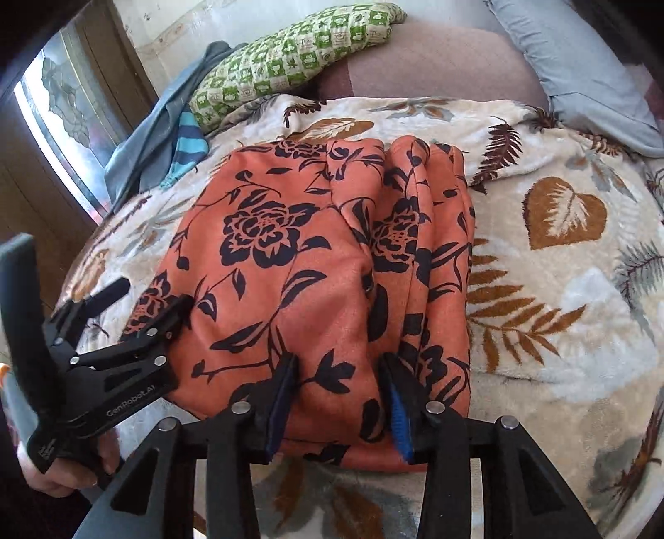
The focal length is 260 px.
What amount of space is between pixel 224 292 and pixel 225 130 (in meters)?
0.54

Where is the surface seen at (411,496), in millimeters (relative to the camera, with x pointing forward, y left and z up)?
(98, -40, -108)

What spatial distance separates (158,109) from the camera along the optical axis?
375 mm

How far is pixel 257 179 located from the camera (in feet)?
0.68

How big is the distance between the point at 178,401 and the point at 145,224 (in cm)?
36.3

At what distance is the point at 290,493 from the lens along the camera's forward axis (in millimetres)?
111

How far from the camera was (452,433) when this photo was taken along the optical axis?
6.1cm

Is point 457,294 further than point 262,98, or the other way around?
point 262,98

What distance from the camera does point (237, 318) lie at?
138 mm

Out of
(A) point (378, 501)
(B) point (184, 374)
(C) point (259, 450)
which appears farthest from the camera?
(B) point (184, 374)

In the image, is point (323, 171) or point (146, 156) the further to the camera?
point (146, 156)

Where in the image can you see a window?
[62, 108]

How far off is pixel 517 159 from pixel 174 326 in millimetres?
407

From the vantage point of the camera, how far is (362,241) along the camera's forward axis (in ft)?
0.45

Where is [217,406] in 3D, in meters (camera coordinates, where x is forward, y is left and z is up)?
(0.115, 0.063, -0.060)

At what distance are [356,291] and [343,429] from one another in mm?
58

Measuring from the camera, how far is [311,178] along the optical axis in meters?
0.20

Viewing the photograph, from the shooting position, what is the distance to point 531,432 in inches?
3.81
